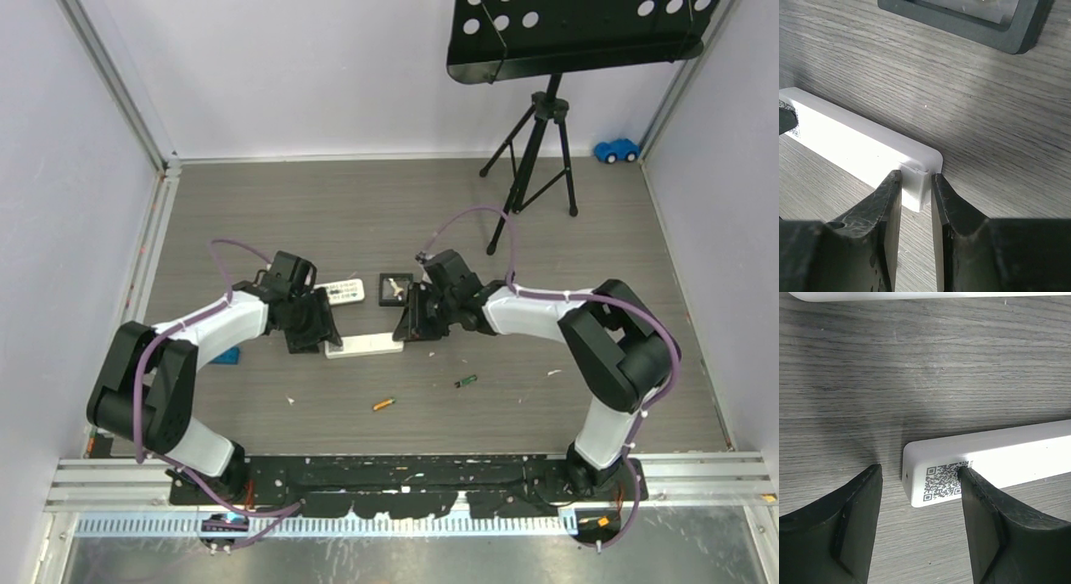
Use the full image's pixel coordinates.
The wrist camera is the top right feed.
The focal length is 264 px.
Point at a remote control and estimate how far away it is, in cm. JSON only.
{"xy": [857, 142], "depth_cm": 16.6}
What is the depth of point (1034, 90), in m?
0.11
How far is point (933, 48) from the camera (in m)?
0.13
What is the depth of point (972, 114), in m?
0.13
